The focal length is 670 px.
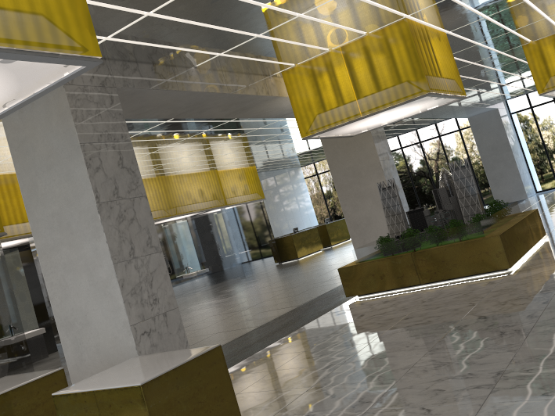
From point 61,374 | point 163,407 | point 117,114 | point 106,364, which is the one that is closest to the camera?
point 163,407

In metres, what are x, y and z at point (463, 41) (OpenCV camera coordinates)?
(5.09, -4.73, 21.14)

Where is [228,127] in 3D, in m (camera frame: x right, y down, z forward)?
(-1.64, -2.75, 23.26)

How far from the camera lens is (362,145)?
2282 centimetres

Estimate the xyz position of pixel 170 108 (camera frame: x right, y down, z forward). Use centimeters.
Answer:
(-230, -220, 1463)

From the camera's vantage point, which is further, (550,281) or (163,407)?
(550,281)

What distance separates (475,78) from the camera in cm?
3085

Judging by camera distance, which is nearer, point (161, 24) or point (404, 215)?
point (161, 24)

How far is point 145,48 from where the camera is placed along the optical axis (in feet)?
38.2

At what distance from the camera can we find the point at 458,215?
1994cm

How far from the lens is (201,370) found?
7235 mm

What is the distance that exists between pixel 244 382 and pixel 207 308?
13.9m

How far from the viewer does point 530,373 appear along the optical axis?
27.1 ft

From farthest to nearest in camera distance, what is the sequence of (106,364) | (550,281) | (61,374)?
(550,281)
(106,364)
(61,374)

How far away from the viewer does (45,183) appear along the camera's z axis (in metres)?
10.7

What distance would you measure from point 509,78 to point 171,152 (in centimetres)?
1719

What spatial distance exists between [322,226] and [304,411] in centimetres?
3656

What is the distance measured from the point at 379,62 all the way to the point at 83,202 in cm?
852

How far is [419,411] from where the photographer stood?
25.1 feet

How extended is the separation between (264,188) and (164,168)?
1713 cm

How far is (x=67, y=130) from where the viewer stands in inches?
408

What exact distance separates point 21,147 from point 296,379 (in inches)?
230

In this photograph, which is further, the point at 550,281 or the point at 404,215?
the point at 404,215
